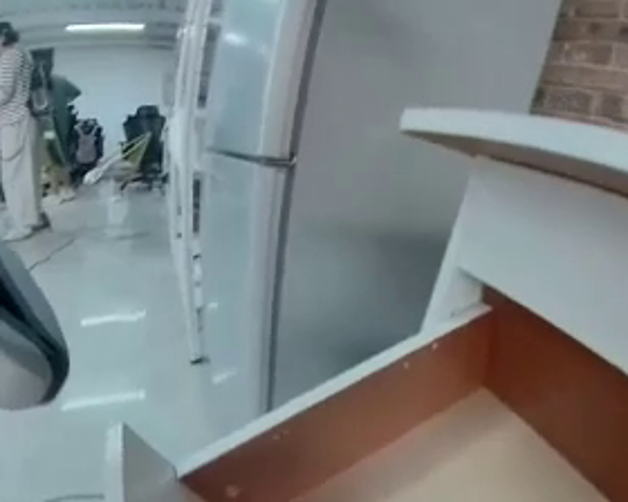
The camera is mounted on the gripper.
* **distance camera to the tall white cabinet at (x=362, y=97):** 0.537 meters
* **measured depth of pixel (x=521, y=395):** 0.244 meters
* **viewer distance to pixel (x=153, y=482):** 0.163 meters
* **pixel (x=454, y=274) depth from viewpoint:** 0.250 meters
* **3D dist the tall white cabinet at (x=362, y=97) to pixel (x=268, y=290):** 0.337 meters
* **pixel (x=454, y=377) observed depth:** 0.267 meters
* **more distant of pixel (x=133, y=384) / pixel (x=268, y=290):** Pixel (x=133, y=384)
